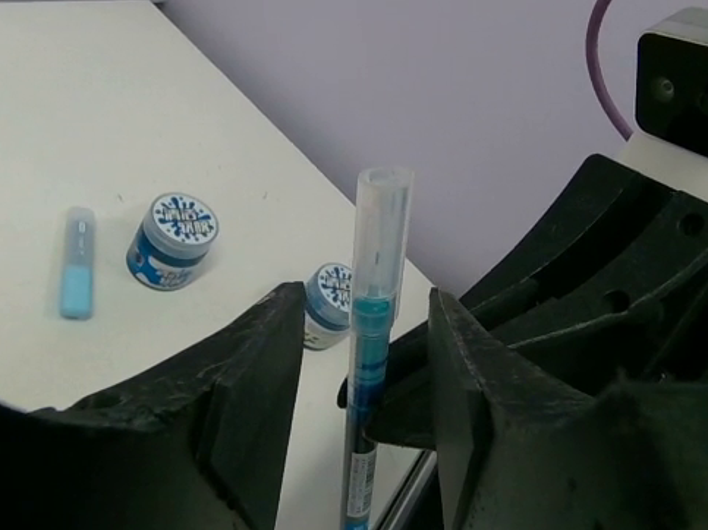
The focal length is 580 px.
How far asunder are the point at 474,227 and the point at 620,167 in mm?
592

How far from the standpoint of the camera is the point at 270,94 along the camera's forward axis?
850 millimetres

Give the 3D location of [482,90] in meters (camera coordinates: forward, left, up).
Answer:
(0.695, -0.160, 0.217)

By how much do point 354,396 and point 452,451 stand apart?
2.81 inches

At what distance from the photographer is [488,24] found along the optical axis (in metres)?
0.660

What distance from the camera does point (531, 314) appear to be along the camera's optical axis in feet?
0.540

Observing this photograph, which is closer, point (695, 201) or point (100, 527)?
point (100, 527)

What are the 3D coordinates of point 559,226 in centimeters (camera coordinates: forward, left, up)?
(18.8, -6.9, 1.3)

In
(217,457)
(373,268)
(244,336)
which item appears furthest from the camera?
(373,268)

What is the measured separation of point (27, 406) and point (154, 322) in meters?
0.123

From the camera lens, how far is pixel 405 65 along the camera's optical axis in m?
0.731

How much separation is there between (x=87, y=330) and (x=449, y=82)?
1.629 feet

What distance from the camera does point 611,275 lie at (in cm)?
16.8

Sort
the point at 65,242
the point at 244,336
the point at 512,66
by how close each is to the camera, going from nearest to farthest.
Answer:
the point at 244,336 < the point at 65,242 < the point at 512,66

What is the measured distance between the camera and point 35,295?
1.589 feet

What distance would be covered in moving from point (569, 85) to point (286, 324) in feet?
2.042

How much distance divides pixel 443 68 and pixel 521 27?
107 millimetres

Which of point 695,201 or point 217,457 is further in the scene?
point 695,201

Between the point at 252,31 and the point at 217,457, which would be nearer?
the point at 217,457

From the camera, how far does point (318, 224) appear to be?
2.422ft

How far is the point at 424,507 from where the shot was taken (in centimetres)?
55.3

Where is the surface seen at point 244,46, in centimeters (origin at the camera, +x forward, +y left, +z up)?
(83.8, 16.1, 32.2)

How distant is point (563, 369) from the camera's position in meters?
0.165
